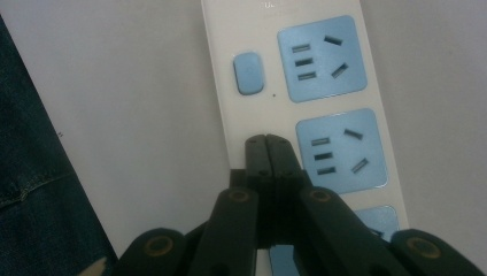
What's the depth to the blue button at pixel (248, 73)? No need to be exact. 4 inches.
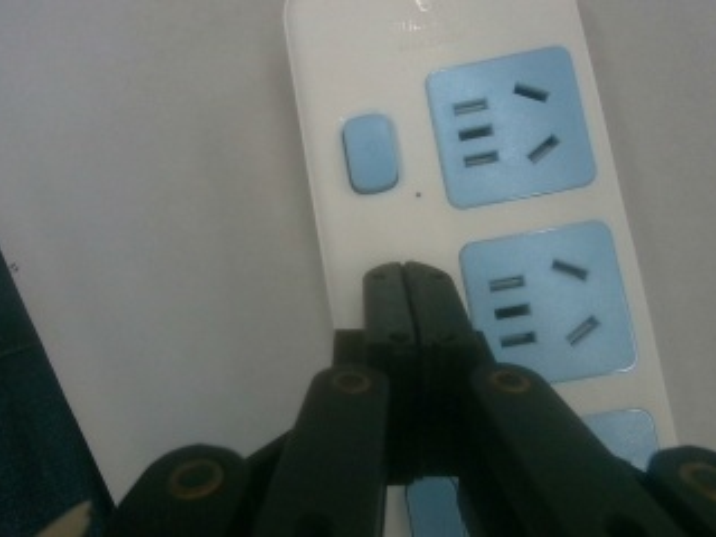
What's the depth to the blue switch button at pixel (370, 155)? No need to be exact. 4 inches.
